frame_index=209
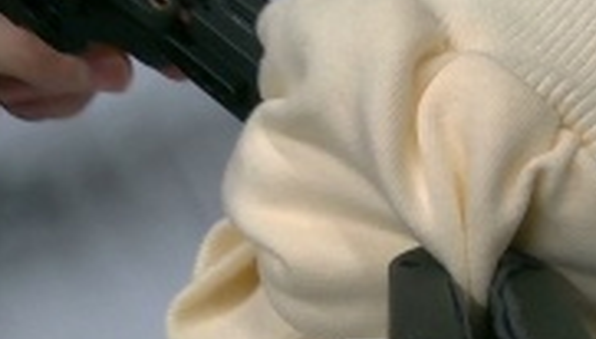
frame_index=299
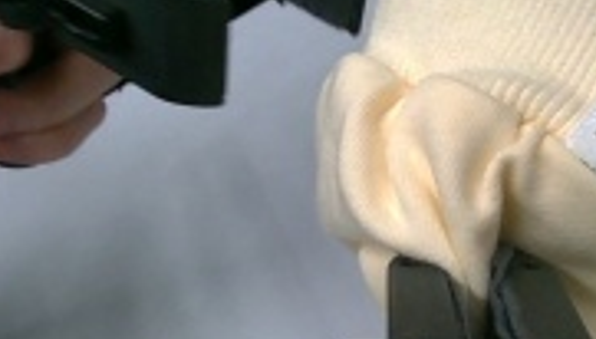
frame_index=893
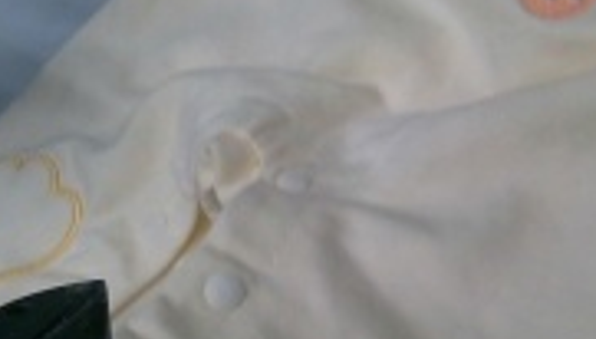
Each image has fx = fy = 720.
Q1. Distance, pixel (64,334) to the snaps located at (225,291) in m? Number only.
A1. 0.097

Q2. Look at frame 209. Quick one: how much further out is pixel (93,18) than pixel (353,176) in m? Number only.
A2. 0.107

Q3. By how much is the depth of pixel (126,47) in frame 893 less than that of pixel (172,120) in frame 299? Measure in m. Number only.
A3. 0.087

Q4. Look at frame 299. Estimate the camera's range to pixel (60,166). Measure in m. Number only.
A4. 0.433

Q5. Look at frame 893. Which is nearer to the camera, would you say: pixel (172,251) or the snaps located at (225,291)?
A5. snaps located at (225,291)

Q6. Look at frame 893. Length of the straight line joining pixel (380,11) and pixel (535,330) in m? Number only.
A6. 0.141

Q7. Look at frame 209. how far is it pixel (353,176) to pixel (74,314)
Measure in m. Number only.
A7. 0.202

